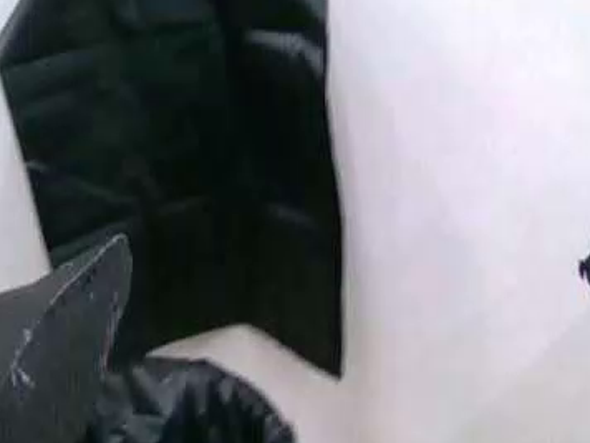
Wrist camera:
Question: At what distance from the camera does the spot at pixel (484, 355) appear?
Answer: 52.5 cm

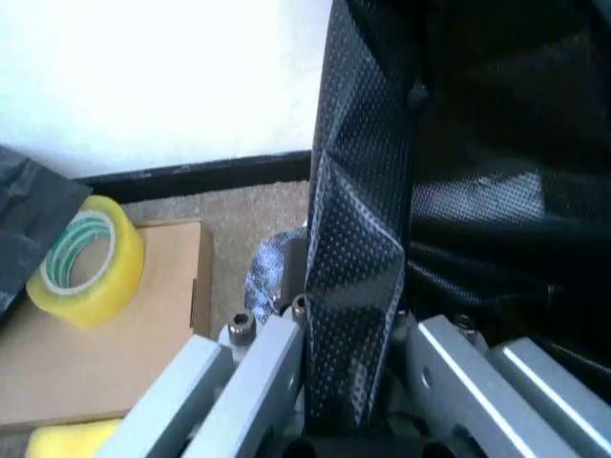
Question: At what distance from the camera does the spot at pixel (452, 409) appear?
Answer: 7.4 cm

